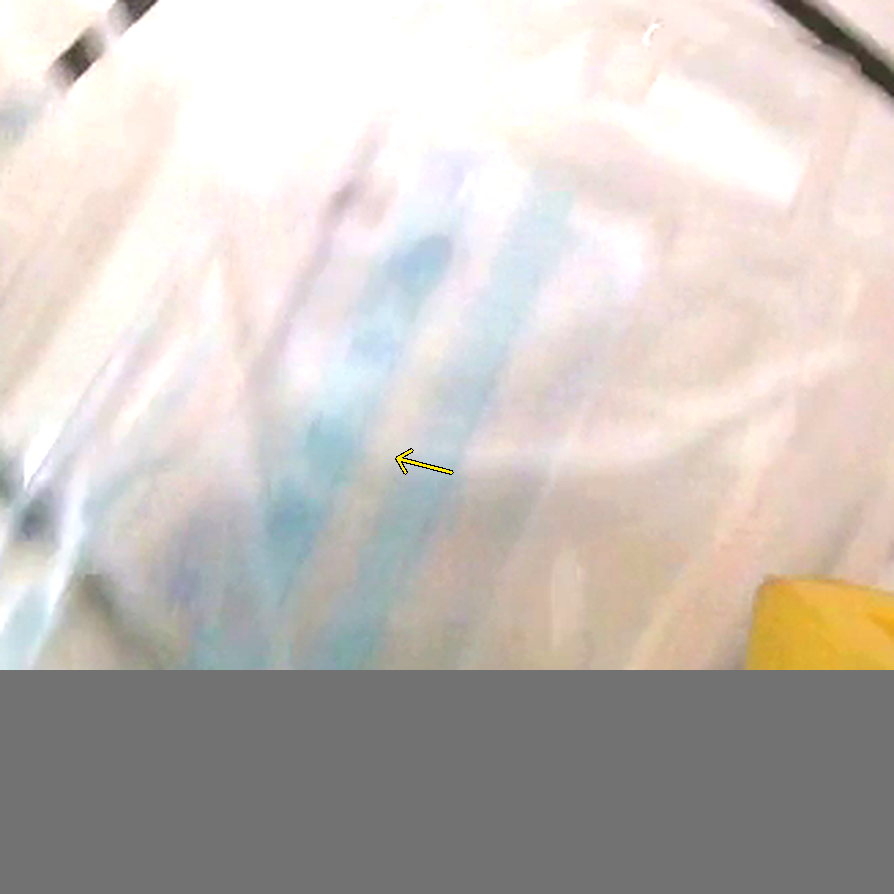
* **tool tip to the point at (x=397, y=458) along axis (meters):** 0.026
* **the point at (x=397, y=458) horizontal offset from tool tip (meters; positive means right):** 0.007
